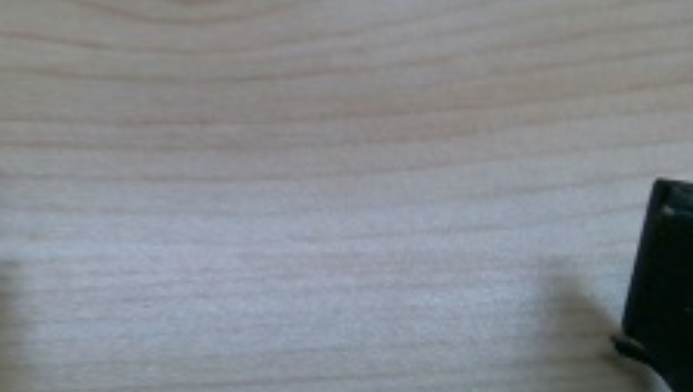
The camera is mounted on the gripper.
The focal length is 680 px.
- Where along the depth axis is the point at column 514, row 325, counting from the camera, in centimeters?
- Roughly 9.7 cm.
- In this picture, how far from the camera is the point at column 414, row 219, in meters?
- Roughly 0.102 m.
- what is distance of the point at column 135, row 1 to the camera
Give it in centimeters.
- Roughly 11.1 cm.
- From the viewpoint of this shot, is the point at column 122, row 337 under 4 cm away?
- No.
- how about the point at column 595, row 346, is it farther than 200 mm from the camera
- No.
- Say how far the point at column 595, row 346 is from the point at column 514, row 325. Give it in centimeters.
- Roughly 1.1 cm.
